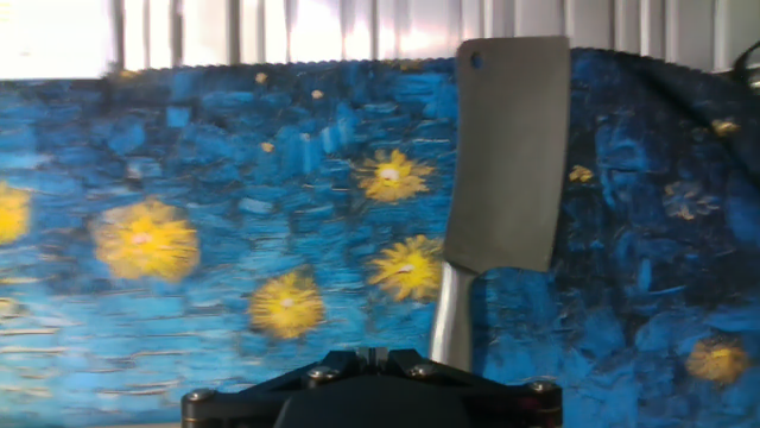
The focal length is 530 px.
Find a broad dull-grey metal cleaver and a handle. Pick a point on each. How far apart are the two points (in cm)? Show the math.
Broad dull-grey metal cleaver: pixel (513, 70), depth ≈ 39.5 cm
Handle: pixel (453, 325), depth ≈ 38.0 cm
Gap in the image plane ≈ 18.9 cm
Depth gap = 39.5 - 38.0 = 1.5 cm
Distance = √(gap in the image plane² + depth gap²) = √(18.9² + 1.5²) = 19.0 cm
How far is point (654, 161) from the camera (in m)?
0.406
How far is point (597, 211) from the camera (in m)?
0.404
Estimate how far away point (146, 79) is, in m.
0.378
